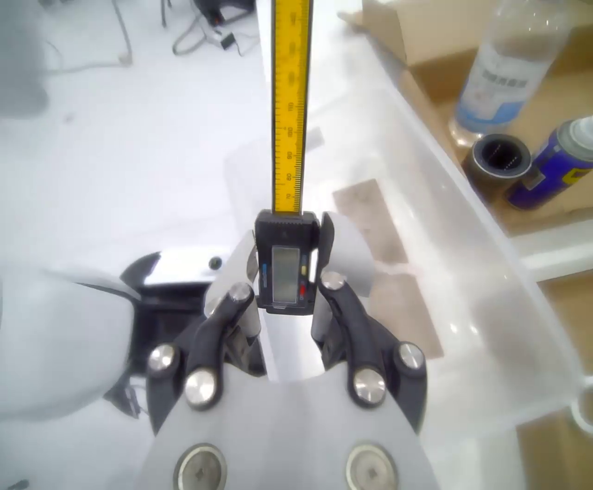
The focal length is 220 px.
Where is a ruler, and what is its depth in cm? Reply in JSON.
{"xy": [291, 16], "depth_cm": 7.6}
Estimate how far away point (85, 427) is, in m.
1.047
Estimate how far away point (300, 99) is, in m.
0.089
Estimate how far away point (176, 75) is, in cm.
182.3
